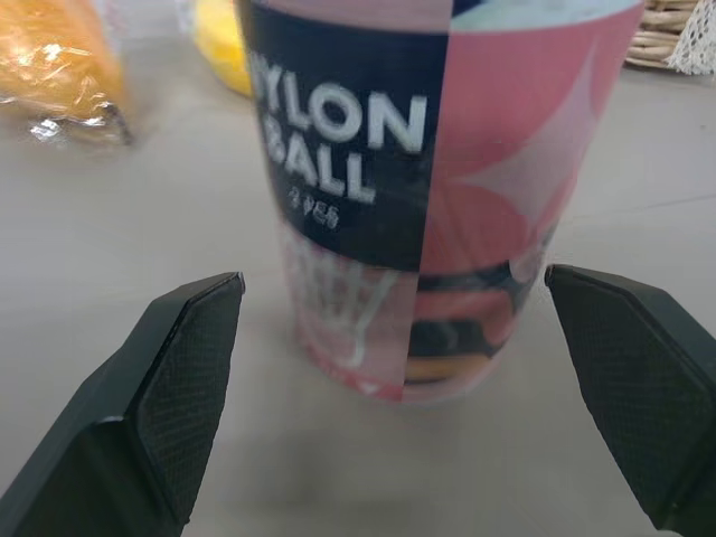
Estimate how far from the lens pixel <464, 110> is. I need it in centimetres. Looks like 6.5 centimetres.
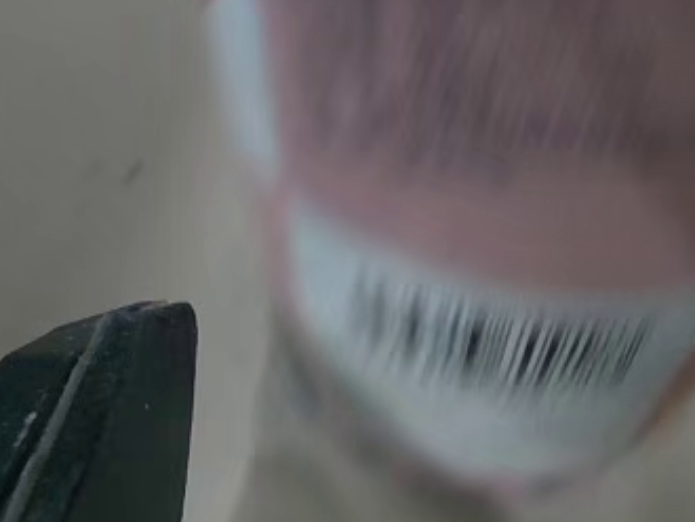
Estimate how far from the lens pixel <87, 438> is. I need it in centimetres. Looks like 6.7 centimetres.
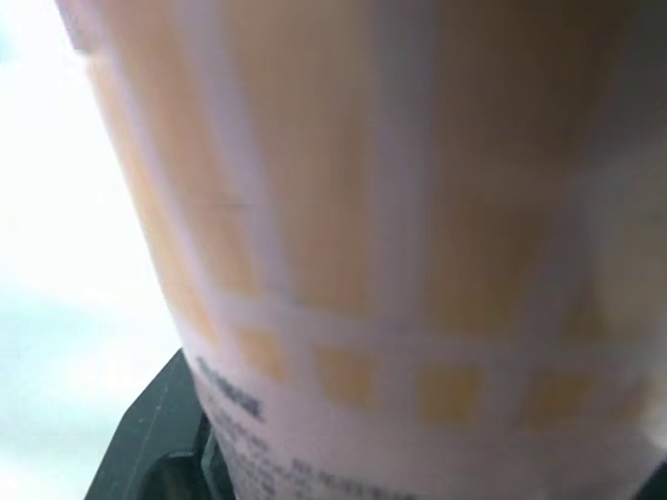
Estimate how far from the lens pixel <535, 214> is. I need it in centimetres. Looks like 4.0 centimetres.
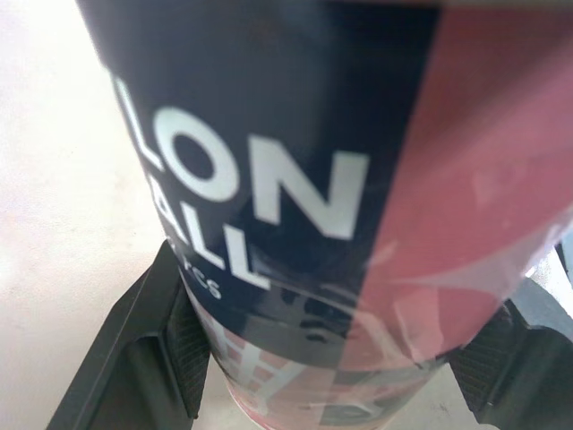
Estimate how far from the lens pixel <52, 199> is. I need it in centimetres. Looks like 12.4 centimetres.
